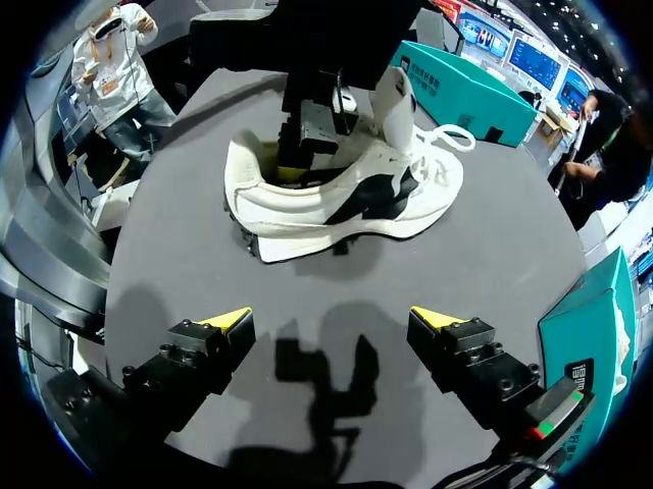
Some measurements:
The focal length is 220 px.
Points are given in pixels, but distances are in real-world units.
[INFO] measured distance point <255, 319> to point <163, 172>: 31 cm.
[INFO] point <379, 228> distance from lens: 23 cm.
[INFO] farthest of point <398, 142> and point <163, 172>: Point <163, 172>.
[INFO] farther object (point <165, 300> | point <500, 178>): Point <500, 178>.
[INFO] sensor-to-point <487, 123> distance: 34 cm.
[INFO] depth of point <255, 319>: 19 cm.
